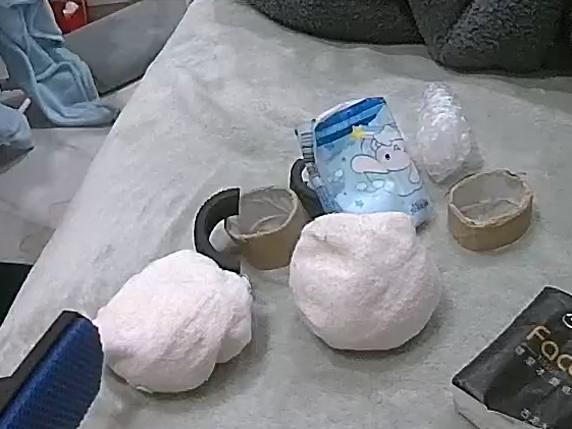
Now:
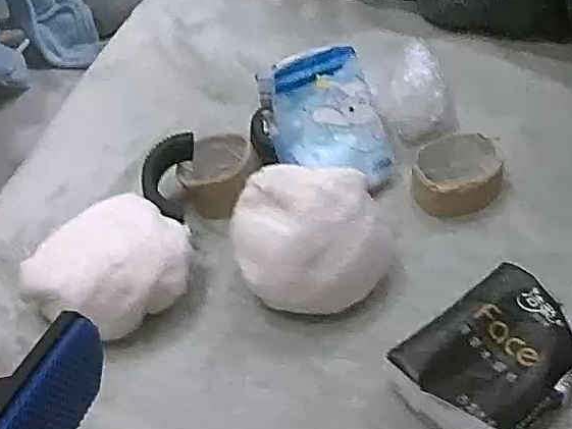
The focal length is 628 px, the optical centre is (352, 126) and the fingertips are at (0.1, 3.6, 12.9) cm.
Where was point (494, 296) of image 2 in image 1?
[541, 318]
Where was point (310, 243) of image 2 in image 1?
[370, 284]
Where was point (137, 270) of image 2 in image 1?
[206, 323]
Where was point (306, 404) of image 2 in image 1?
out of view
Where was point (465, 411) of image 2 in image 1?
[529, 424]
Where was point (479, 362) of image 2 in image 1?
[535, 379]
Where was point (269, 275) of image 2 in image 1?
[333, 318]
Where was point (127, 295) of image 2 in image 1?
[200, 347]
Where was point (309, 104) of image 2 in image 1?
[348, 154]
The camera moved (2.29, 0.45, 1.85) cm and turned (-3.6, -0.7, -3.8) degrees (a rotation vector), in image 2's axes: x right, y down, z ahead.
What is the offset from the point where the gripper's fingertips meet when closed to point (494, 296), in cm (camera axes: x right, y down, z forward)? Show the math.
Match in image 1: (541, 318)
Lens distortion: too large to triangulate
Estimated depth: about 23.7 cm
Right of the camera: about 5.6 cm
Down from the camera: about 6.7 cm
From the fingertips = (right, down, depth) - fingertips = (5.6, 6.7, 23.7) - (0.1, 3.6, 12.9) = (5.5, 3.1, 10.8) cm
If I closed now, would that point be between the fingertips? no
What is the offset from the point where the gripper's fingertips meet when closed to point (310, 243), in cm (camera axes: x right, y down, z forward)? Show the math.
Match in image 1: (370, 284)
Lens distortion: small
Corrected for the turn = (370, 284) rotated by (3.6, 0.7, 3.8) degrees = (368, 244)
Shift in x = 368 - 310 = 58 px
Pixels from centre = 368 - 352 = 16 px
Depth = (focal length * move right - pixels from centre * move ahead) / shift = (628 * 2.29 - 16 * 1.85) / 58 = (1438.12 - 29.6) / 58 = 1408.52 / 58 = 24.3 cm
Right of the camera = (x - centre x) * depth / focal length = (310 - 352) * 24.3 / 628 = -1.6 cm
Down from the camera = (y - centre y) * depth / focal length = (243 - 126) * 24.3 / 628 = 4.5 cm
From the fingertips = (right, down, depth) - fingertips = (-1.6, 4.5, 24.3) - (0.1, 3.6, 12.9) = (-1.7, 0.9, 11.4) cm
If I closed now, would that point be between the fingertips? no
